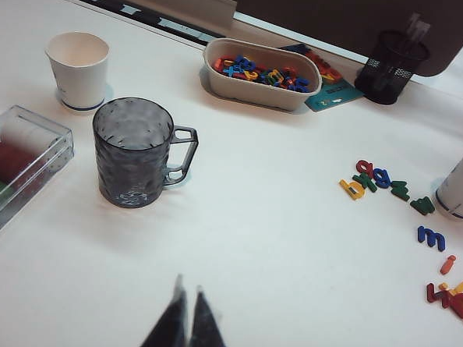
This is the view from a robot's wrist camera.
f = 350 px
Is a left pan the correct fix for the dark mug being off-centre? yes
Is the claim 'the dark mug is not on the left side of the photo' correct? no
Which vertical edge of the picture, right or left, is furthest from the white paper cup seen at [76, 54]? right
